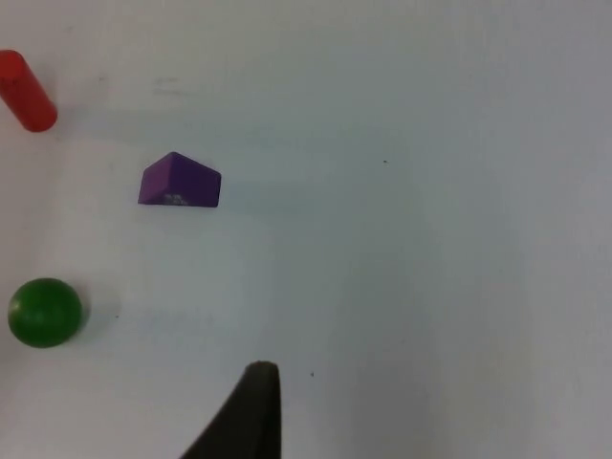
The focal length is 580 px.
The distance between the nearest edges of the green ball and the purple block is 8.0 cm.
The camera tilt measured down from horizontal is 65°.
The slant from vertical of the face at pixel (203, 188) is 39°.
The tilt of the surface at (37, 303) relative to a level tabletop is 13°.
